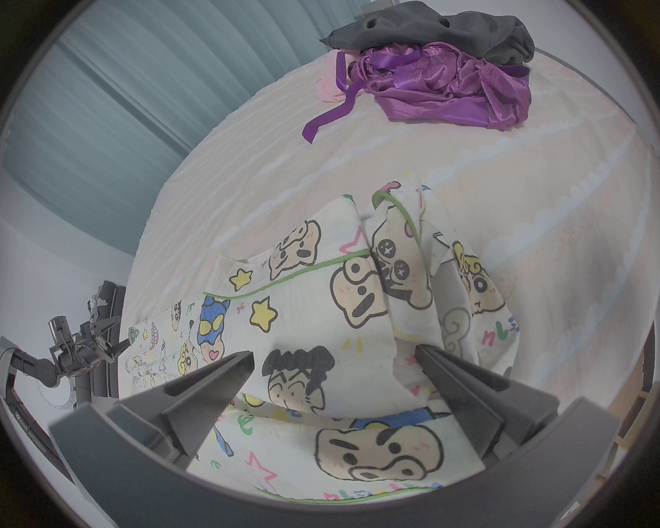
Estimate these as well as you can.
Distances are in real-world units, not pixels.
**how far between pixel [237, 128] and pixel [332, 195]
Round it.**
59 centimeters

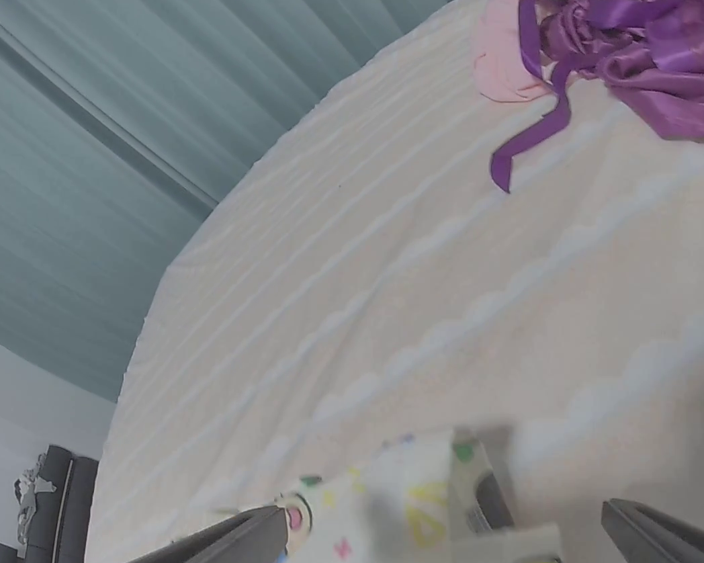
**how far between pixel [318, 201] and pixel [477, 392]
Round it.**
37 centimeters

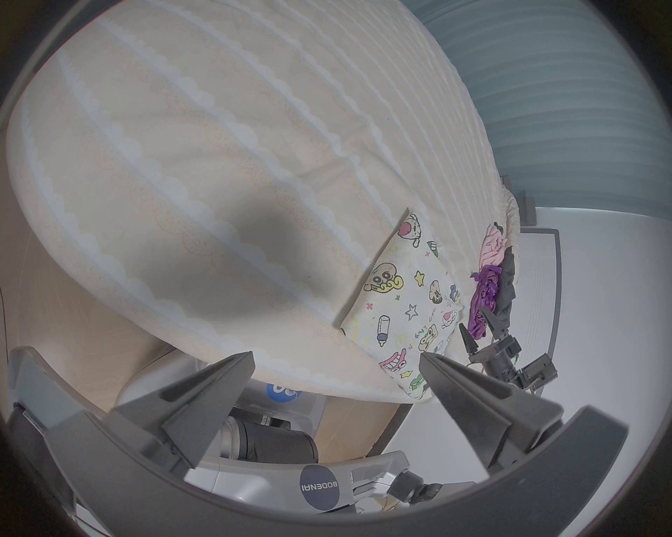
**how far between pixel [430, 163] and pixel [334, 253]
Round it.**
29 centimeters

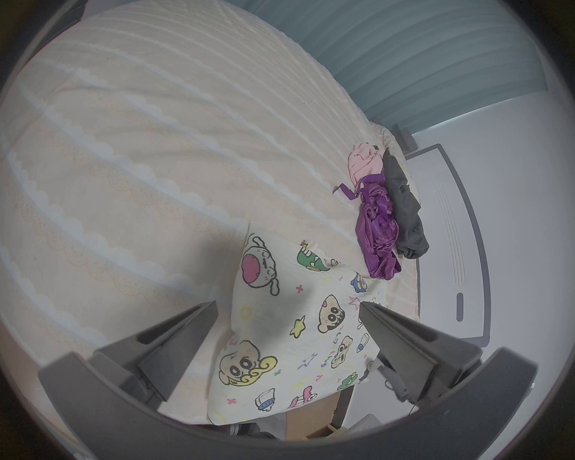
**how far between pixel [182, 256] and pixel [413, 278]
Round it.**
103 centimeters

